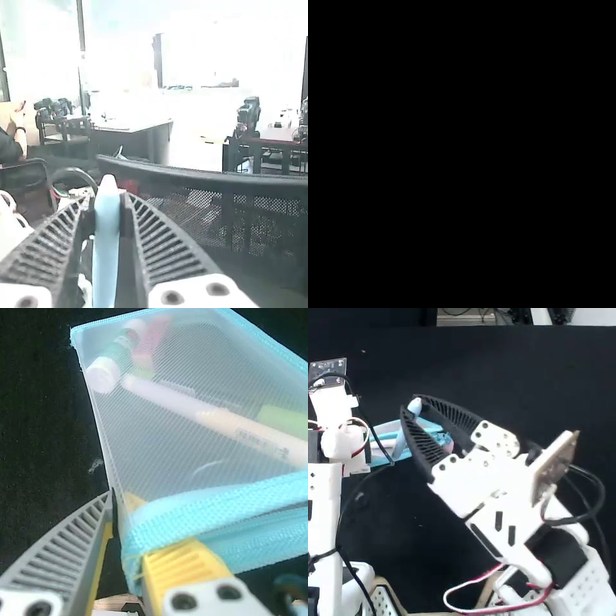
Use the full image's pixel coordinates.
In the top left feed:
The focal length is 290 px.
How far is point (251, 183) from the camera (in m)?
0.448
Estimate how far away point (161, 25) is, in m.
3.085
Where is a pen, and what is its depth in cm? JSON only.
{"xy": [107, 256], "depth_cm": 12.5}
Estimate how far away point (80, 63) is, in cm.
388.7
